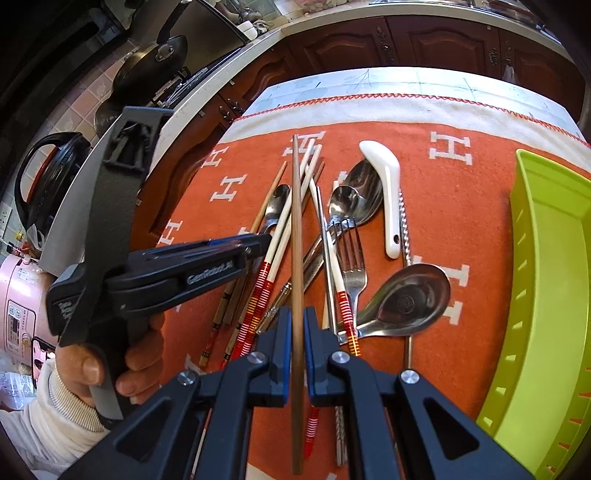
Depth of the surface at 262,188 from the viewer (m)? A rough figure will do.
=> 0.25 m
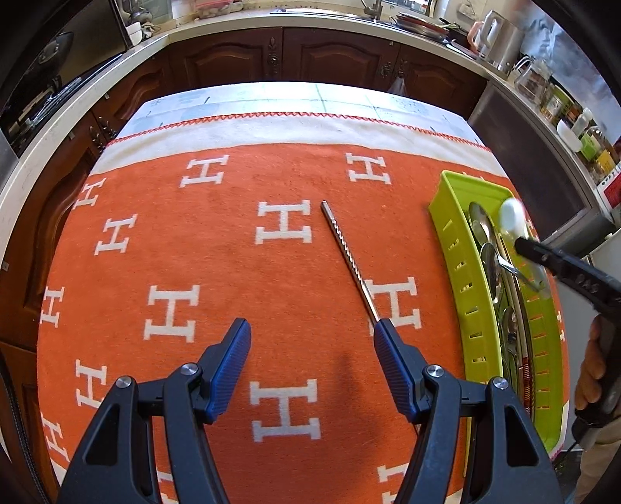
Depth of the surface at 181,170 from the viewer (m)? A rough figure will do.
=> 0.22 m
